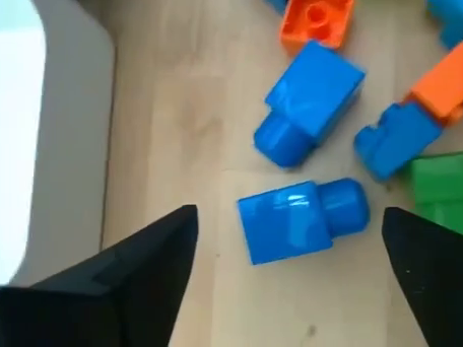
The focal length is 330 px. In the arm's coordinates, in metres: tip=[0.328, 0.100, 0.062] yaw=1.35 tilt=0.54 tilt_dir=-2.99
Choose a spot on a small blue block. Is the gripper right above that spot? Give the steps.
Small blue block: at (302, 220)
Spot straight below the gripper: (305, 222)
Error right in the picture ≈ -0.001 m
Error up in the picture ≈ 0.001 m
Picture right, in the arm's axes = (cos(yaw), sin(yaw)) = (cos(1.35), sin(1.35)) = (0.219, 0.976)
Picture up, in the arm's axes = (-sin(yaw), cos(yaw)) = (-0.976, 0.219)
Move = error right · picture right + error up · picture up = -0.001 · (0.219, 0.976) + 0.001 · (-0.976, 0.219) = (-0.001, -0.001) m
New position = tip + move = (0.328, 0.100) + (-0.001, -0.001) = (0.327, 0.099) m
Length of the move = √((-0.001)² + (-0.001)²) = 0.001 m
Lined up (within 0.02 m)? 0.001 < 0.02, so yes
